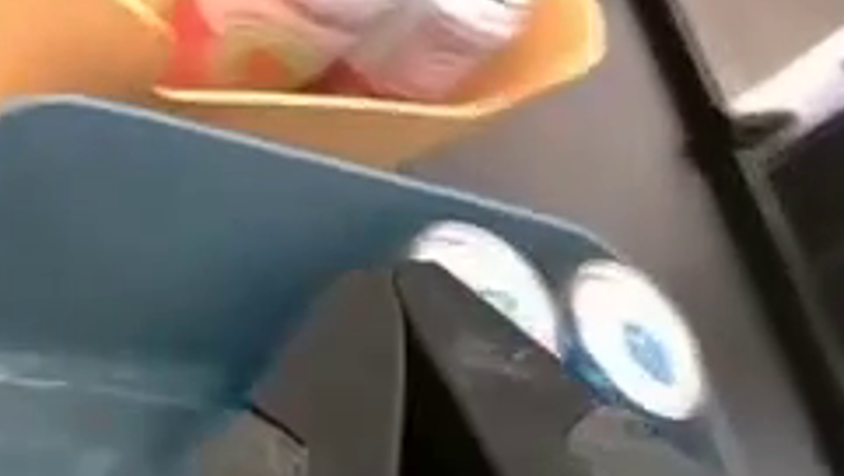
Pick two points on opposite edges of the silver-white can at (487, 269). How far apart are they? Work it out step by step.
Real size: about 4.8 cm
Endpoints: (425, 228), (559, 318)
Size in the image = sqrt((559 - 425)^2 + (318 - 228)^2) = 161 px
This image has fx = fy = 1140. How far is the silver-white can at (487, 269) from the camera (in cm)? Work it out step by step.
Depth = focal length * real size / size in the image = 1140 * 4.8 / 161 = 34.0 cm
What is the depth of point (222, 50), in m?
0.439
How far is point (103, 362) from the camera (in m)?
0.379
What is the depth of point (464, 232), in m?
0.330
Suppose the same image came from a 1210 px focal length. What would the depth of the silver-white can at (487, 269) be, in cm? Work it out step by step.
Depth = focal length * real size / size in the image = 1210 * 4.8 / 161 = 36.1 cm
